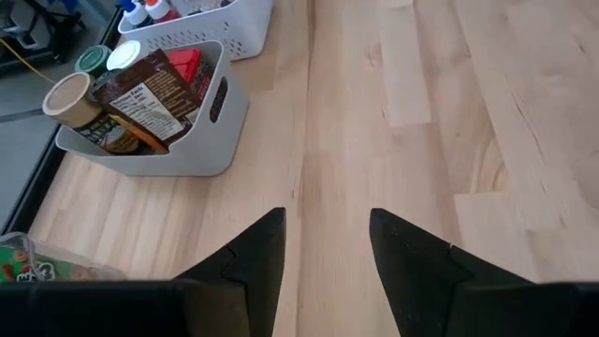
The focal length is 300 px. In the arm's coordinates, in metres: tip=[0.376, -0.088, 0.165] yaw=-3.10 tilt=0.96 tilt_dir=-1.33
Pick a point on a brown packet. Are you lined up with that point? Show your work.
Brown packet: at (148, 98)
Spot straight below the gripper: (371, 304)
Offset right in the picture ≈ -0.188 m
Offset up in the picture ≈ 0.183 m
Picture right, in the arm's axes = (cos(yaw), sin(yaw)) = (cos(-3.10), sin(-3.10)) = (-0.999, -0.042)
Picture up, in the arm's axes = (-sin(yaw), cos(yaw)) = (0.042, -0.999)
Move = offset right · picture right + offset up · picture up = -0.188 · (-0.999, -0.042) + 0.183 · (0.042, -0.999) = (0.195, -0.175) m
Target = tip + move = (0.376, -0.088) + (0.195, -0.175) = (0.571, -0.263) m
Distance to move = √(0.195² + (-0.175)²) = 0.262 m
Lined up (within 0.02 m)? 0.262 ≥ 0.02, so no
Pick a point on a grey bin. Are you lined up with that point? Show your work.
Grey bin: at (200, 154)
Spot straight below the gripper: (371, 304)
Offset right in the picture ≈ -0.150 m
Offset up in the picture ≈ 0.141 m
Picture right, in the arm's axes = (cos(yaw), sin(yaw)) = (cos(-3.10), sin(-3.10)) = (-0.999, -0.042)
Picture up, in the arm's axes = (-sin(yaw), cos(yaw)) = (0.042, -0.999)
Move = offset right · picture right + offset up · picture up = -0.150 · (-0.999, -0.042) + 0.141 · (0.042, -0.999) = (0.156, -0.135) m
Target = tip + move = (0.376, -0.088) + (0.156, -0.135) = (0.532, -0.223) m
Distance to move = √(0.156² + (-0.135)²) = 0.206 m
Lined up (within 0.02 m)? 0.206 ≥ 0.02, so no
